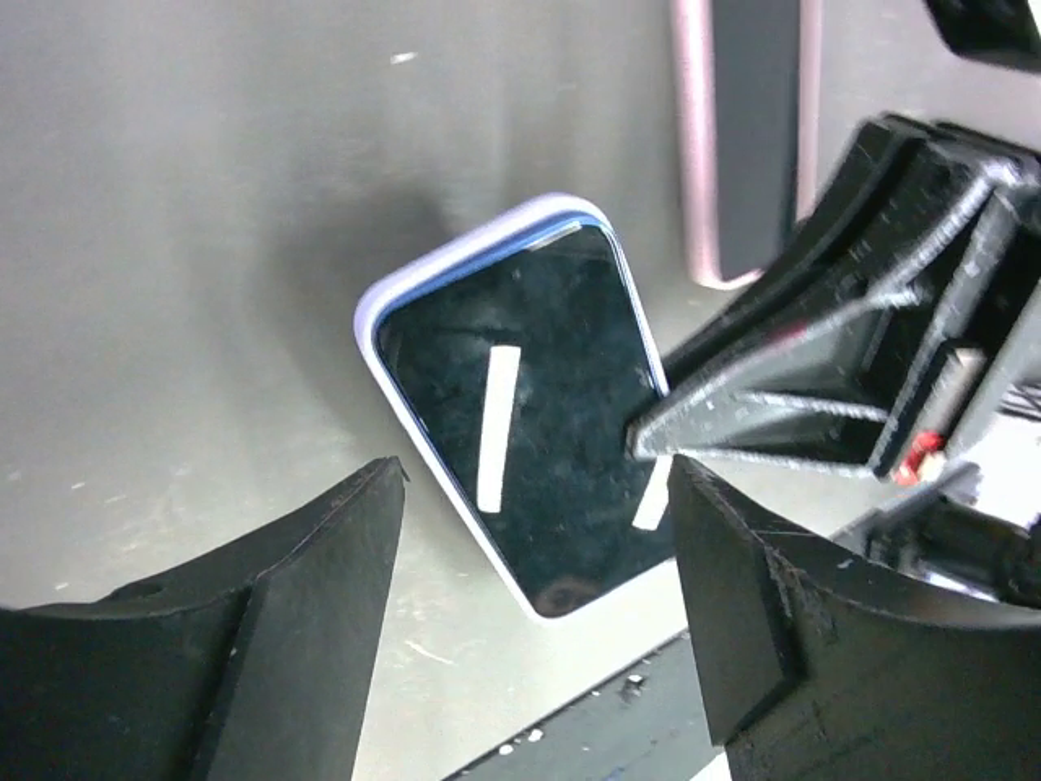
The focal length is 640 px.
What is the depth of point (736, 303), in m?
0.207
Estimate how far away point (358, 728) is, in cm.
11.5
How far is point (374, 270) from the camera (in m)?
0.200
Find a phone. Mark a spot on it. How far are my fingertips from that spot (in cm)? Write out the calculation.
Where the fingertips would meet: at (532, 473), depth: about 14.9 cm
Phone: at (508, 345), depth: about 17.3 cm
Ahead = object depth - fingertip depth = 17.3 - 14.9 = 2.4 cm
Right of the fingertips: about -0.7 cm
Down from the fingertips: about -3.2 cm
Distance = sqrt(ahead^2 + right^2 + down^2) = sqrt(2.4^2 + (-0.7)^2 + (-3.2)^2) = 4.1 cm
